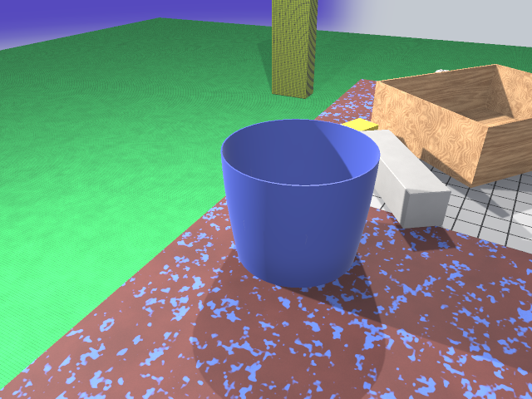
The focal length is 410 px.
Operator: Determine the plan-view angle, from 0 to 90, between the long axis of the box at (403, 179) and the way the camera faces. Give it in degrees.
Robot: 7°
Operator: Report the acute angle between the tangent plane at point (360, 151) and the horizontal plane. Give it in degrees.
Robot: 88°
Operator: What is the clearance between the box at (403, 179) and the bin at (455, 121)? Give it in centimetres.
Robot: 4.4 centimeters
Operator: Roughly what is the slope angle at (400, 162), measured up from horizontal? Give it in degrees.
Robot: 0°
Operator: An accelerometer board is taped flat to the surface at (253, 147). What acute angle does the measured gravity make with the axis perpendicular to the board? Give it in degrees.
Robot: 88°
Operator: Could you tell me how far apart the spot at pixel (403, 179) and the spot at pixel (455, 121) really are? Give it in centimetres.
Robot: 13.3 centimeters
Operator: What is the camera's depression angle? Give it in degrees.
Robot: 32°
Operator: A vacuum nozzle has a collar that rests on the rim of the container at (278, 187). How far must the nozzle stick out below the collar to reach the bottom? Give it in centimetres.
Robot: 10.7 centimeters
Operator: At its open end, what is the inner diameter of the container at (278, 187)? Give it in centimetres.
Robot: 13.4 centimeters
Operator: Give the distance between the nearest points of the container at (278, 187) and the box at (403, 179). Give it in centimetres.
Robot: 5.5 centimeters
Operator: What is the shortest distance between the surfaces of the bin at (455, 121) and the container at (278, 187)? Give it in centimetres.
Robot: 18.5 centimeters
